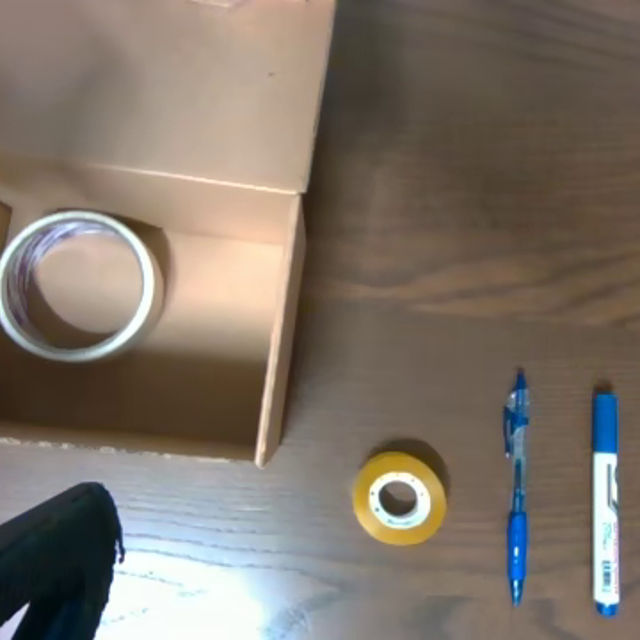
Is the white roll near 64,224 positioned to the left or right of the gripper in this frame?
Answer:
left
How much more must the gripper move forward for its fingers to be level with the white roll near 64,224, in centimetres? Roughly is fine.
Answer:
I'd say 27 cm.
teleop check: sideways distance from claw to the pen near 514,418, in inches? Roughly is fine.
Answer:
3 in right, roughly.
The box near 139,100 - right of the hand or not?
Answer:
No
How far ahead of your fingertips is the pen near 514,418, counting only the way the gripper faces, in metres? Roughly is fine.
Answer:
Roughly 0.24 m.
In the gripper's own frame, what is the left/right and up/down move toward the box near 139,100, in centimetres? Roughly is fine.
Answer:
Move the gripper 13 cm left and 5 cm up.
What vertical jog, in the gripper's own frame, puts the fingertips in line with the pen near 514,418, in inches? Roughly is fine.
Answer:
Move the gripper 6 in down.
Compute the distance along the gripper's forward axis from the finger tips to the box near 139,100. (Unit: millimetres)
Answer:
The box near 139,100: 238 mm.
